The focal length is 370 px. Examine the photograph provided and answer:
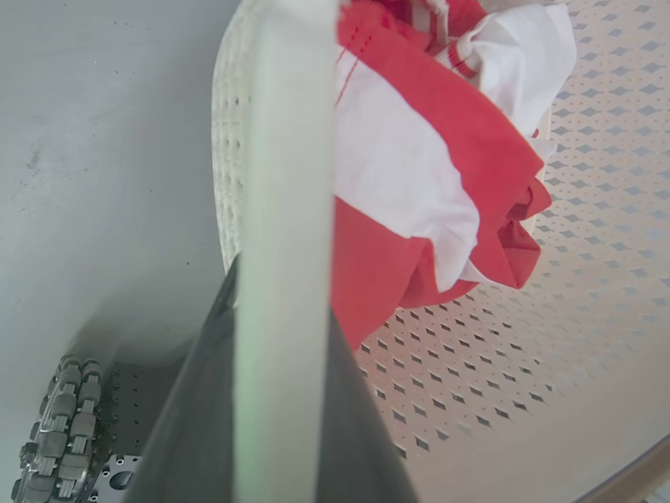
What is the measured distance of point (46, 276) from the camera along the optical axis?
382 millimetres

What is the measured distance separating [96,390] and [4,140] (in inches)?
10.51

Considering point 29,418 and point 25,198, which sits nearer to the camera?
point 25,198

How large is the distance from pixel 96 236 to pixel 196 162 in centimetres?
14.5

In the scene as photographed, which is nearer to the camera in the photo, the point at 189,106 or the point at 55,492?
the point at 55,492

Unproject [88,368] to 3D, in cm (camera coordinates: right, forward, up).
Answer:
(-25.2, 35.1, -12.1)

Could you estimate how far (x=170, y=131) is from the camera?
0.386 metres

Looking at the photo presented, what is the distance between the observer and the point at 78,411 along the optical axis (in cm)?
30.2

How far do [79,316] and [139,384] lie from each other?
0.375ft

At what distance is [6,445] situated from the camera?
426mm

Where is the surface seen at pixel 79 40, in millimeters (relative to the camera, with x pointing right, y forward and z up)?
(-252, 323, 211)

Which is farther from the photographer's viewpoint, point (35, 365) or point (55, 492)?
point (35, 365)

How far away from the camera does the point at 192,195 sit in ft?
1.390

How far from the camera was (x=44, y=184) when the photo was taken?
1.142 ft

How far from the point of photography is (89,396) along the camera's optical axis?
31.5cm

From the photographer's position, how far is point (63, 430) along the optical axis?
282mm

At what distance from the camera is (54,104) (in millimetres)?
329

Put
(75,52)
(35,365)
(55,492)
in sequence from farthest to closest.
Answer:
1. (35,365)
2. (75,52)
3. (55,492)

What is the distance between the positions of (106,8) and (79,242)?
9.83 inches

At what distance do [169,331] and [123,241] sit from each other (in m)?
0.139

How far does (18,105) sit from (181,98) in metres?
0.160

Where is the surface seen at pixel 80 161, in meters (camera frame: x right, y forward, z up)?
(-0.271, 0.357, 0.096)

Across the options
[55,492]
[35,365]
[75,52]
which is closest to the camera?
[55,492]
